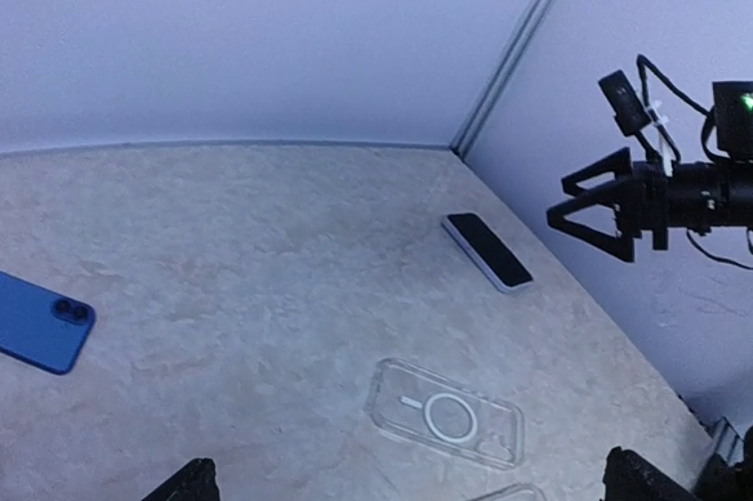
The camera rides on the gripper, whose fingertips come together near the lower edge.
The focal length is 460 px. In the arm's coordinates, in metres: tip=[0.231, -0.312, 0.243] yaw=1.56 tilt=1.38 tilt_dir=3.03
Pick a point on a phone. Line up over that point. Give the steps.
Phone: at (41, 327)
Spot straight below the gripper: below the picture
Offset right in the picture ~ -0.219 m
Offset up in the picture ~ 0.150 m
Picture right, in the arm's axes = (cos(yaw), sin(yaw)) = (cos(1.56), sin(1.56)) = (0.011, 1.000)
Picture up, in the arm's axes = (-sin(yaw), cos(yaw)) = (-1.000, 0.011)
Move = offset right * picture right + offset up * picture up = -0.219 * (0.011, 1.000) + 0.150 * (-1.000, 0.011) = (-0.152, -0.217) m
New position = tip + move = (0.231, -0.312) + (-0.152, -0.217) = (0.079, -0.529) m
Distance to move = sqrt((-0.152)**2 + (-0.217)**2) = 0.265 m
Lined up to begin with (within 0.02 m)? 0.265 >= 0.02, so no
